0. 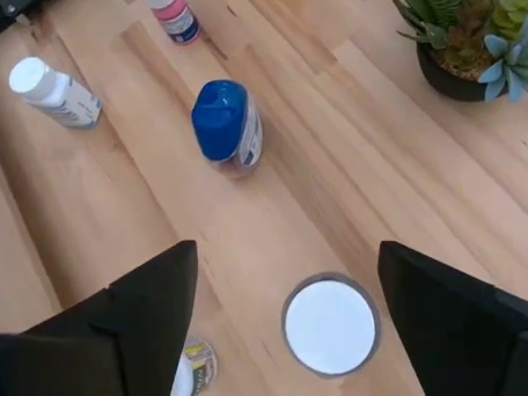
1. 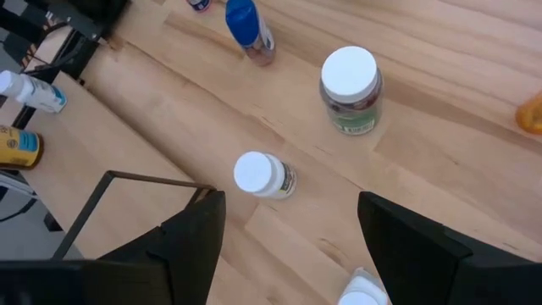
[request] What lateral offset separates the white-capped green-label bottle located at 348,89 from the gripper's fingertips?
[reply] 6.1 cm right.
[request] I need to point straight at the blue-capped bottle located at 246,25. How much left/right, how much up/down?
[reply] 3.9 cm left and 8.7 cm up.
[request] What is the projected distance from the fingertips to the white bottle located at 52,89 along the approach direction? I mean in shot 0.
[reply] Roughly 28.4 cm.
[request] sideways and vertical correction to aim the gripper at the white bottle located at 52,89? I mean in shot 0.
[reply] 21.1 cm left and 2.0 cm up.
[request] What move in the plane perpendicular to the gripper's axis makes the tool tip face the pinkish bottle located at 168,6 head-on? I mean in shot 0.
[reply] 9.8 cm left and 9.7 cm up.
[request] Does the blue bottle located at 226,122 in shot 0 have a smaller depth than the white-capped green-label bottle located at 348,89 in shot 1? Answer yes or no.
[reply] No.
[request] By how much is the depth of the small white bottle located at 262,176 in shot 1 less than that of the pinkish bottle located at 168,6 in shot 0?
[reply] 8.9 cm.
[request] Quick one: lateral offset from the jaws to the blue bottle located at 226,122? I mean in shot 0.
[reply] 3.4 cm left.
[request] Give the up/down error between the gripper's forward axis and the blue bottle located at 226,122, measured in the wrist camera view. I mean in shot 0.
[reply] 0.4 cm up.
